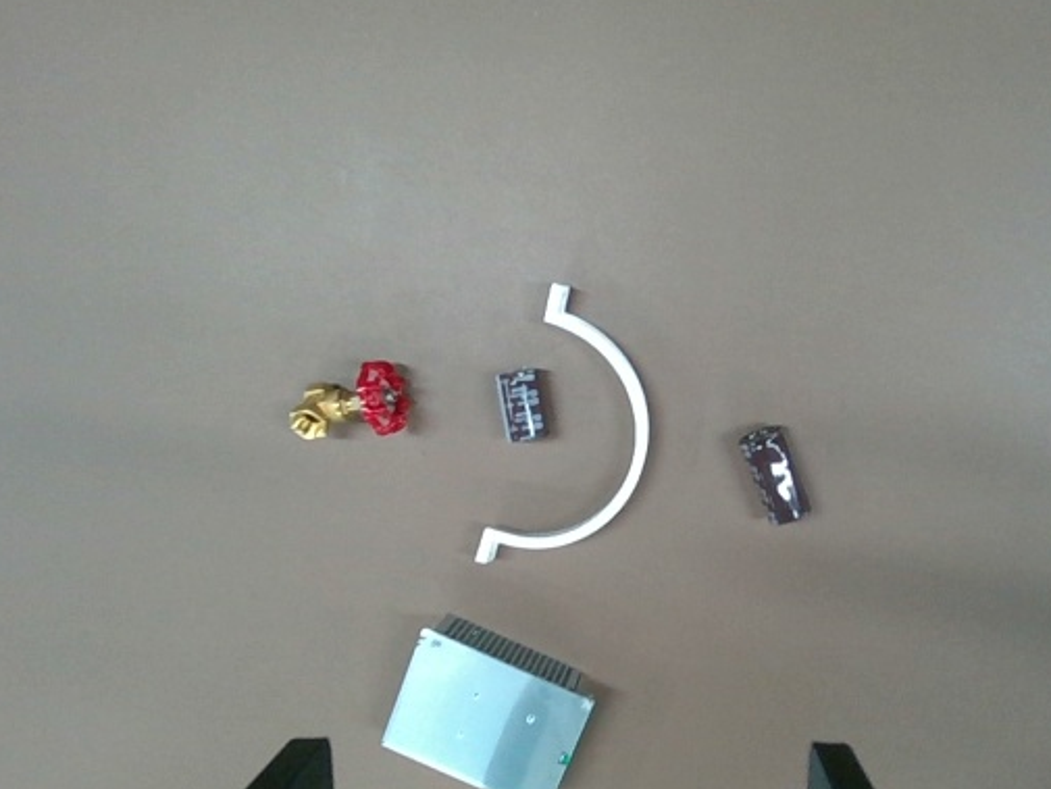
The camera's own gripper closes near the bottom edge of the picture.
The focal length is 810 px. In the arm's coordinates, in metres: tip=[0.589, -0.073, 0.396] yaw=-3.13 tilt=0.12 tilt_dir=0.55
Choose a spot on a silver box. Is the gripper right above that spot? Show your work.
Silver box: pixel (492, 710)
Going straight down, the gripper lands at: (664, 485)
Gap right in the picture ≈ -0.122 m
Gap up in the picture ≈ -0.157 m
Picture right, in the arm's axes = (cos(yaw), sin(yaw)) = (cos(-3.13), sin(-3.13)) = (-1.000, -0.012)
Picture up, in the arm's axes = (-sin(yaw), cos(yaw)) = (0.012, -1.000)
Move = gap right × picture right + gap up × picture up = -0.122 × (-1.000, -0.012) + (-0.157) × (0.012, -1.000) = (0.120, 0.158) m
Goal = tip + move = (0.589, -0.073) + (0.120, 0.158) = (0.709, 0.085) m
Distance to move = √(0.120² + 0.158²) = 0.198 m
Lined up (within 0.02 m)? 0.198 ≥ 0.02, so no
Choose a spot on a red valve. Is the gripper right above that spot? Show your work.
Red valve: pixel (386, 400)
Going straight down, the gripper lands at: (664, 485)
Gap right in the picture ≈ -0.181 m
Gap up in the picture ≈ 0.063 m
Picture right, in the arm's axes = (cos(yaw), sin(yaw)) = (cos(-3.13), sin(-3.13)) = (-1.000, -0.012)
Picture up, in the arm's axes = (-sin(yaw), cos(yaw)) = (0.012, -1.000)
Move = gap right × picture right + gap up × picture up = -0.181 × (-1.000, -0.012) + 0.063 × (0.012, -1.000) = (0.182, -0.061) m
Goal = tip + move = (0.589, -0.073) + (0.182, -0.061) = (0.771, -0.134) m
Distance to move = √(0.182² + (-0.061)²) = 0.192 m
Lined up (within 0.02 m)? 0.192 ≥ 0.02, so no
